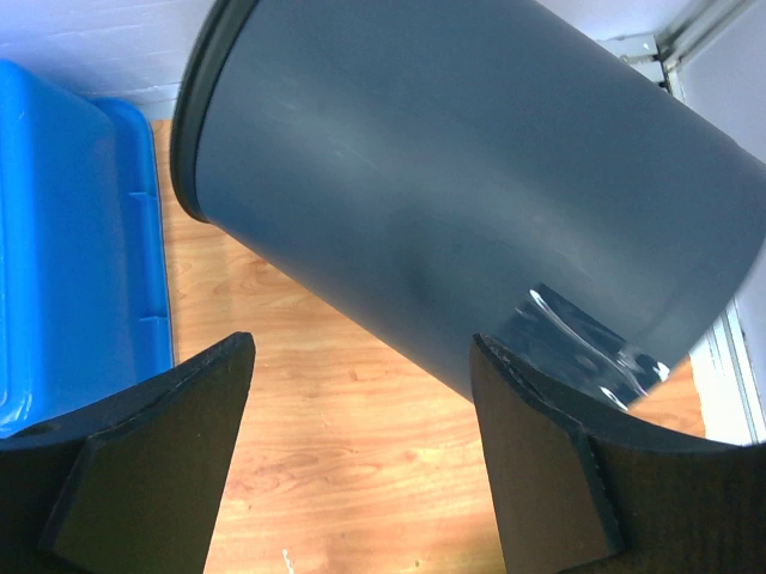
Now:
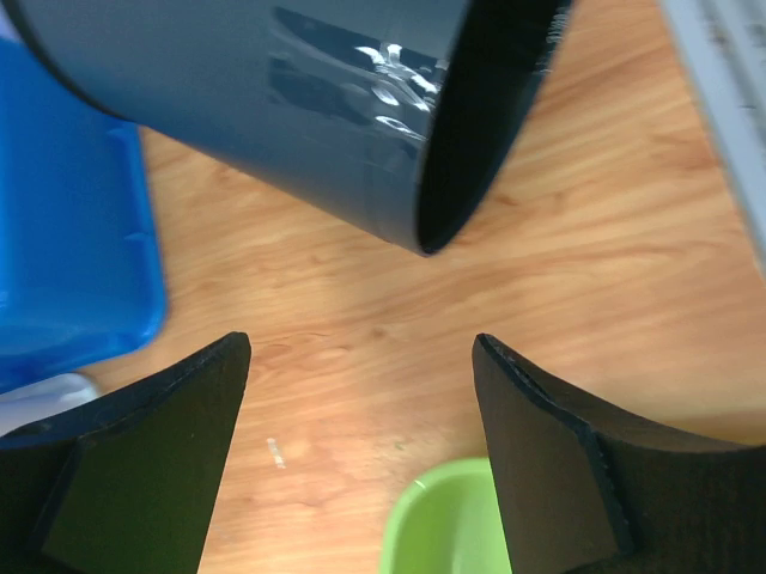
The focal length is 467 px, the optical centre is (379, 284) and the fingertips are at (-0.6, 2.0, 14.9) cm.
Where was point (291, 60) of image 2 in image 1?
[535, 322]
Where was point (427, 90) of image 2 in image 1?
[648, 385]
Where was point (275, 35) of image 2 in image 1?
[529, 301]
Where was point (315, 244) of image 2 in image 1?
[356, 361]
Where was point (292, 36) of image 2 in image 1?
[545, 307]
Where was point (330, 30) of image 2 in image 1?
[584, 318]
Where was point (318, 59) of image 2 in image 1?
[562, 329]
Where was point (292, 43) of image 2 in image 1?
[543, 312]
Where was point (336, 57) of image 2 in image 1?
[580, 336]
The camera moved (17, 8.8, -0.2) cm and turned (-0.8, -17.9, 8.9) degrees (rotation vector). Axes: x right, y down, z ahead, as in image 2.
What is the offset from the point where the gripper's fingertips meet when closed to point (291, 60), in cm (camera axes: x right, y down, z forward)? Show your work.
Match in image 1: (535, 322)
Lens distortion: small
With the camera's turn undone = (535, 322) rotated by (0.8, 17.9, -8.9) degrees = (727, 280)
Parallax in x = 727 − 291 = 436 px
Pixels from centre = 727 − 379 = 348 px
Depth = (focal length × move right − pixels from centre × move ahead) / parallax = (467 × 17 − 348 × (-0.2)) / 436 = (7939 − (-69.6)) / 436 = 8008.6 / 436 = 18.4 cm
Right of the camera = (x − centre x) × depth / focal length = (291 − 379) × 18.4 / 467 = -3.5 cm
Down from the camera = (y − centre y) × depth / focal length = (60 − 284) × 18.4 / 467 = -8.8 cm
Offset = (right, down, depth) − fingertips = (-3.5, -8.8, 18.4) − (-0.6, 2.0, 14.9) = (-2.9, -10.8, 3.5) cm
If I closed now, would that point be between the fingertips? no
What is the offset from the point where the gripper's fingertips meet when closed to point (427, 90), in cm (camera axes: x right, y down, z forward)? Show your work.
Match in image 1: (648, 385)
Lens distortion: small
With the camera's turn undone = (648, 385) rotated by (0.8, 17.9, -8.9) degrees = (911, 338)
Parallax in x = 911 − 427 = 484 px
Pixels from centre = 911 − 379 = 532 px
Depth = (focal length × move right − pixels from centre × move ahead) / parallax = (467 × 17 − 532 × (-0.2)) / 484 = (7939 − (-106.4)) / 484 = 8045.4 / 484 = 16.6 cm
Right of the camera = (x − centre x) × depth / focal length = (427 − 379) × 16.6 / 467 = 1.7 cm
Down from the camera = (y − centre y) × depth / focal length = (90 − 284) × 16.6 / 467 = -6.9 cm
Offset = (right, down, depth) − fingertips = (1.7, -6.9, 16.6) − (-0.6, 2.0, 14.9) = (2.3, -8.9, 1.7) cm
If I closed now, would that point be between the fingertips? no
